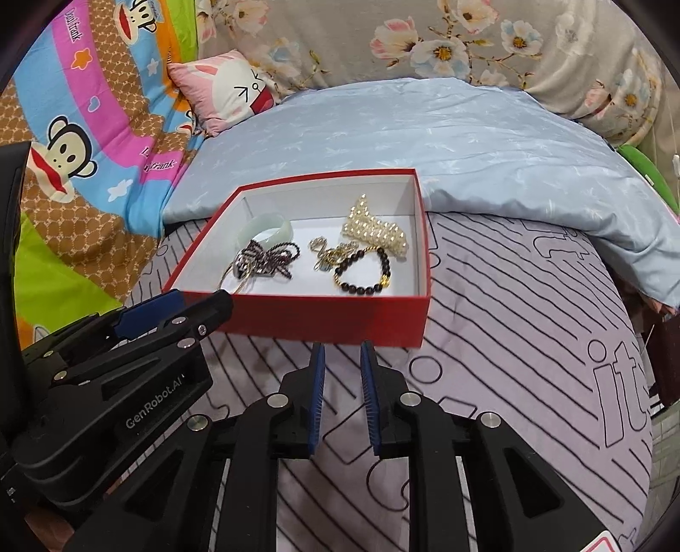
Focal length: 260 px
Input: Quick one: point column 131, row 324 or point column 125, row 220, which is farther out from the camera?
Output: point column 125, row 220
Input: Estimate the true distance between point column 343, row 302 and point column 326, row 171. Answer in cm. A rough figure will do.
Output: 26
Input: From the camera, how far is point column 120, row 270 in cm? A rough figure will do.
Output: 37
